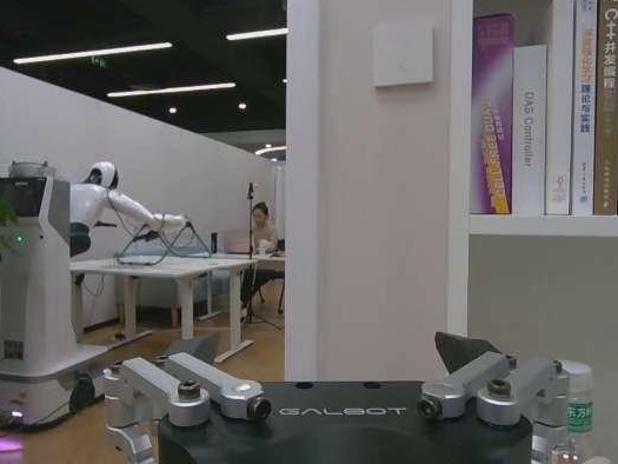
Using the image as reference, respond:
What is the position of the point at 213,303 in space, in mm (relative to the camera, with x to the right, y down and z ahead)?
(-1044, 773, 4997)

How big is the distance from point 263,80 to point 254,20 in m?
1.07

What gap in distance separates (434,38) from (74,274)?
10.475 feet

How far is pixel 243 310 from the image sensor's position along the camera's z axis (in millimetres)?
4658

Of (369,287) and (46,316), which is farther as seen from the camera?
(46,316)

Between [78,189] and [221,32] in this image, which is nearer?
[78,189]

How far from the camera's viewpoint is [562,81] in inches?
17.60

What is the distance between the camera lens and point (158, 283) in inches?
170.12

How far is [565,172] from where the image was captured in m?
0.45

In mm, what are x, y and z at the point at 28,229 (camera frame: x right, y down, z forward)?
(-1385, -15, 2245)

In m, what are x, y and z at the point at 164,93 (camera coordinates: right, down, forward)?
(-2.206, -2.103, 6.957)

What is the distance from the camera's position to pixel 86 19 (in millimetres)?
6420

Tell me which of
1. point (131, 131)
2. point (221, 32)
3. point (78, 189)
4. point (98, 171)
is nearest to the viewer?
point (78, 189)

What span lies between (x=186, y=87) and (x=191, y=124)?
0.53 m

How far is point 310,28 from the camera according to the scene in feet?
2.31

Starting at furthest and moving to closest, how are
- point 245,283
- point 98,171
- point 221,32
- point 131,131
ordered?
point 221,32 → point 131,131 → point 245,283 → point 98,171

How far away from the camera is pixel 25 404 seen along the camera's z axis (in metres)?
2.21

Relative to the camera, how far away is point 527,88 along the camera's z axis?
0.46 m

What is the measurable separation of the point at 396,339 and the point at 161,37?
257.89 inches

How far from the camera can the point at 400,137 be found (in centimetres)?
67.7

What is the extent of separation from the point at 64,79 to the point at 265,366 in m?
6.15

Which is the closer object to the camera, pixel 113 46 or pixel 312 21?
pixel 312 21

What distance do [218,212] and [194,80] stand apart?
2.25 metres
